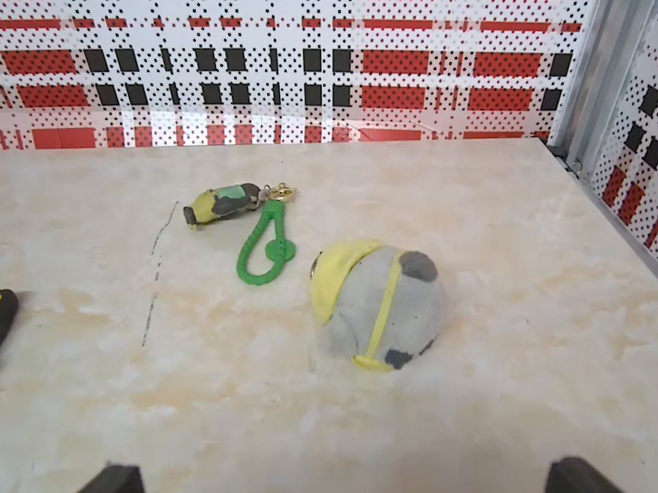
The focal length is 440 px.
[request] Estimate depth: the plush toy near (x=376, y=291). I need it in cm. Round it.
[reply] about 22 cm
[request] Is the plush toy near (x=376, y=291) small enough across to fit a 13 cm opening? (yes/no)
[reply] yes
